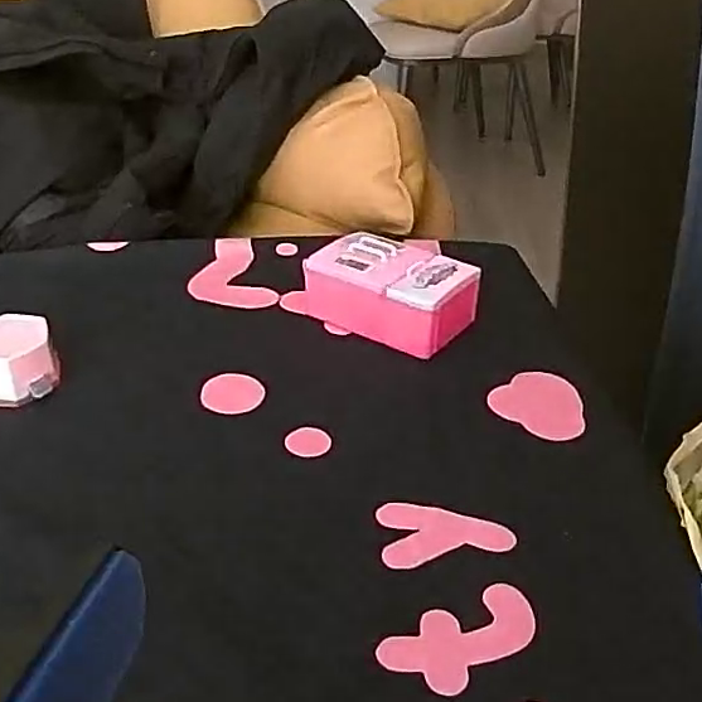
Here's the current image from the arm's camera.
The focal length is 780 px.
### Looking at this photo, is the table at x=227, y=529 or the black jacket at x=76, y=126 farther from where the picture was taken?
the black jacket

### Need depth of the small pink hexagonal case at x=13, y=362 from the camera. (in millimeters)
439 millimeters

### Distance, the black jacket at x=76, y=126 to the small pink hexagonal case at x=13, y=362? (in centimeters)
37.7 centimeters

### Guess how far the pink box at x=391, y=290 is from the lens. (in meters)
0.519 meters

